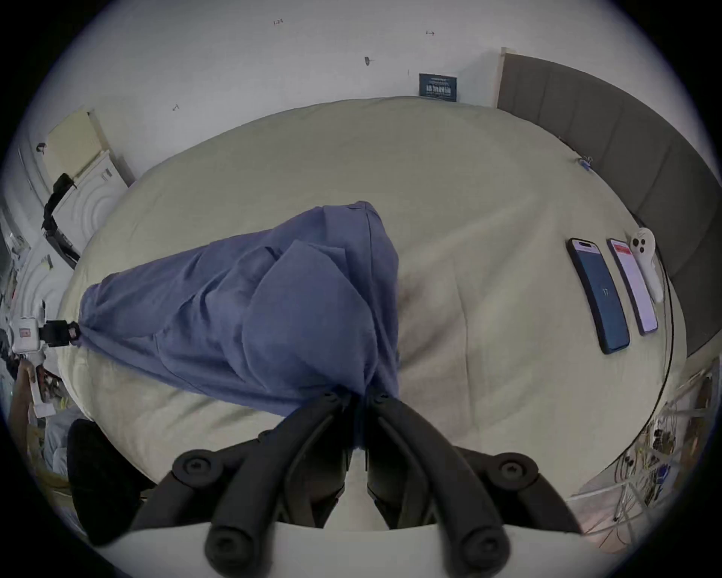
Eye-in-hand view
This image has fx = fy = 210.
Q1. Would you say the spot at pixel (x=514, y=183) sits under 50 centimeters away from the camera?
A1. yes

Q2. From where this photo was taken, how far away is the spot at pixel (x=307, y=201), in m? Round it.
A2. 0.24

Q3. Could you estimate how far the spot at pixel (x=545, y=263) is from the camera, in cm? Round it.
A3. 17

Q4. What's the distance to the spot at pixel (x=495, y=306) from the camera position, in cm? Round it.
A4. 16

